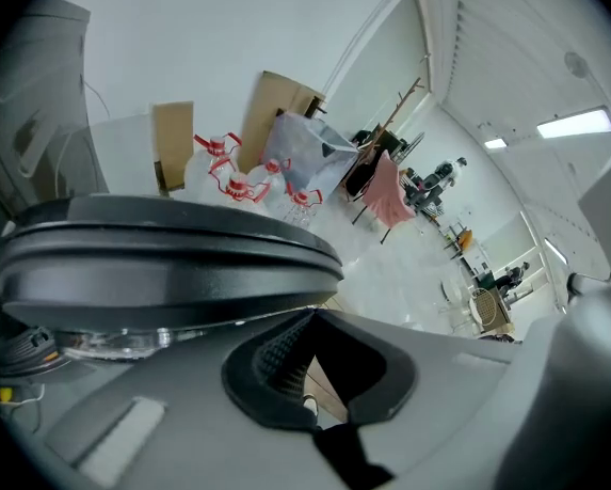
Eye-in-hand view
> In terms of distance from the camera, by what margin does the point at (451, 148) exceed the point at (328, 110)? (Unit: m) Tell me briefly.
Around 1.41m, I think.
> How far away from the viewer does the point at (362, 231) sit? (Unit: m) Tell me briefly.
Around 1.94m.
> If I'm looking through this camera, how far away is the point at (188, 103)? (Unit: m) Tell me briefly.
Around 0.49m.
